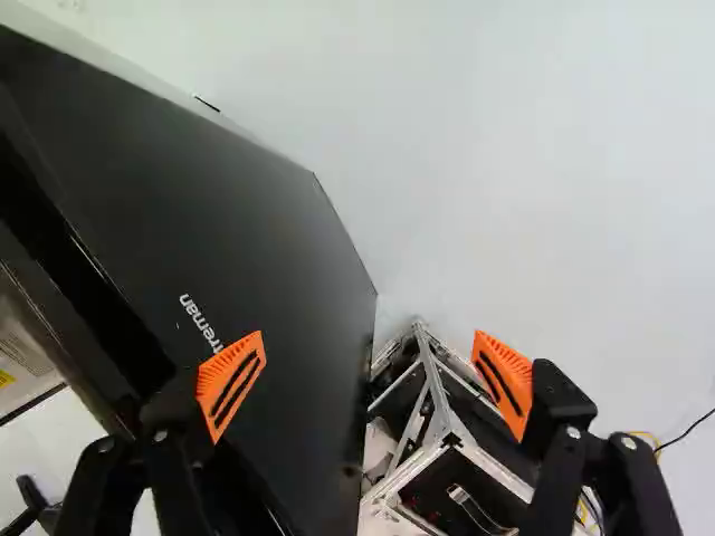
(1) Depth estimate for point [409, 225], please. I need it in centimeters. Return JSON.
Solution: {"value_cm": 88.3}
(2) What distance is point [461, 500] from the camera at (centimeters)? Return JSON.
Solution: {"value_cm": 48.5}
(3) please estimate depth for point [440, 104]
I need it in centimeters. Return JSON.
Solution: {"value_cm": 79.3}
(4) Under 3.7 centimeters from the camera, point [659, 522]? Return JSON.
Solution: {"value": false}
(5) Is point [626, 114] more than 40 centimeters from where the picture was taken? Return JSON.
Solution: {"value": true}
